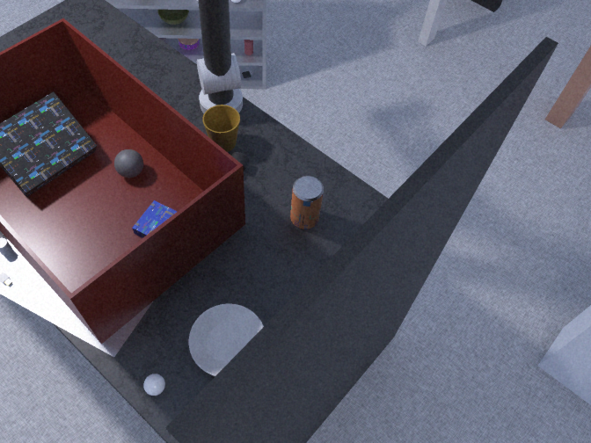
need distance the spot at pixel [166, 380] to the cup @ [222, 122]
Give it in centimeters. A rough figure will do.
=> ~63 cm
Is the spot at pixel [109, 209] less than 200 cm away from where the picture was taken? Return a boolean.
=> true
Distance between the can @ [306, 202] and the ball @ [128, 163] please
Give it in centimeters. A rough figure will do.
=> ~42 cm
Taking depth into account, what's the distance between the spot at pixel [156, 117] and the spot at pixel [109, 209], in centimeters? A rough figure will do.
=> ~24 cm
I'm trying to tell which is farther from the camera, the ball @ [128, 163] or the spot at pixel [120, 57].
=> the spot at pixel [120, 57]
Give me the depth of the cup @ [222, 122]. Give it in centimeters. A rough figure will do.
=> ~140 cm
